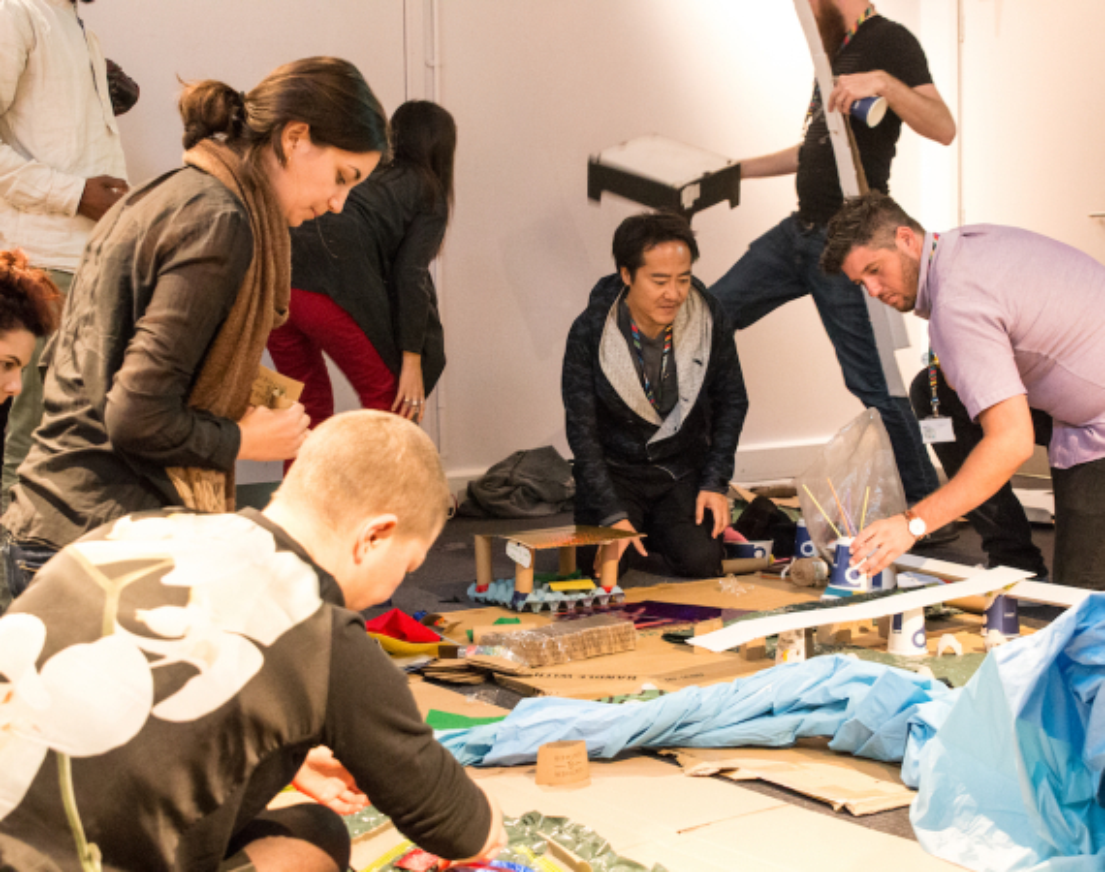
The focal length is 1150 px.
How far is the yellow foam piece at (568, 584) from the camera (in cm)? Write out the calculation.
Edges: (548, 586), (595, 583)
Real size: about 13.0 cm
Size in pixels = sqrt((595 - 548)^2 + (586 - 583)^2) = 47 px
Depth = focal length * real size / size in pixels = 1150 * 13.0 / 47 = 318.1 cm
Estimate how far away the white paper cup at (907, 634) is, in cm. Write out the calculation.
Edges: (908, 610), (908, 656)
Real size: about 10.3 cm
Size in pixels = 656 - 610 = 46 px
Depth = focal length * real size / size in pixels = 1150 * 10.3 / 46 = 257.5 cm
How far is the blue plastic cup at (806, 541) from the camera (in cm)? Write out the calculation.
Edges: (802, 518), (802, 557)
Real size: about 12.1 cm
Size in pixels = 557 - 518 = 39 px
Depth = focal length * real size / size in pixels = 1150 * 12.1 / 39 = 356.8 cm
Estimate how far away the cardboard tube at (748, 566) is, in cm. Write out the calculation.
Edges: (722, 565), (769, 563)
Real size: about 15.1 cm
Size in pixels = sqrt((769 - 722)^2 + (565 - 563)^2) = 47 px
Depth = focal length * real size / size in pixels = 1150 * 15.1 / 47 = 369.5 cm
